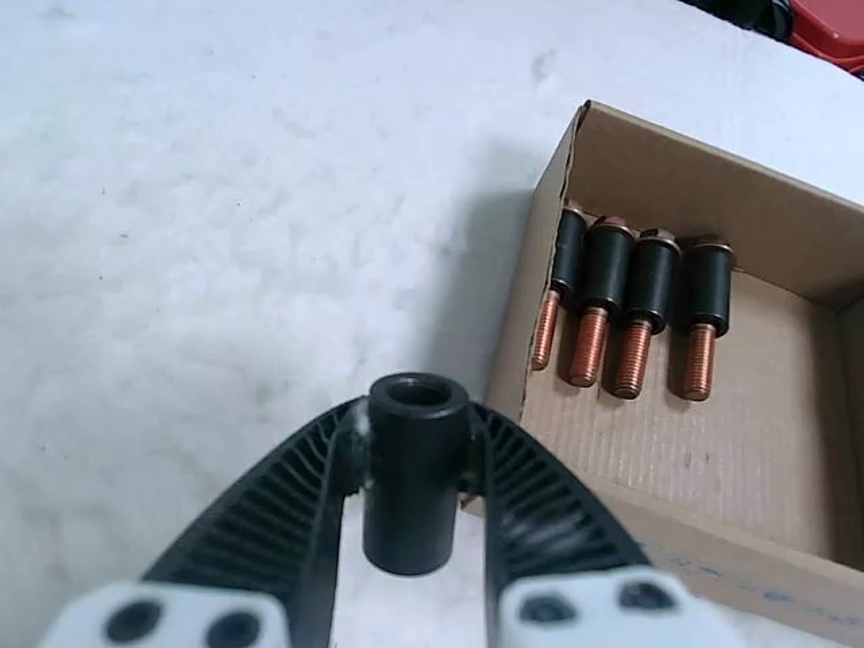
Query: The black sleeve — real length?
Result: 4.4 cm, roughly.
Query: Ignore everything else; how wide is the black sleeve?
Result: 2.1 cm, roughly.
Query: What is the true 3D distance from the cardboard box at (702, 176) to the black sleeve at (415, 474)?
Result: The distance is about 17.6 cm.
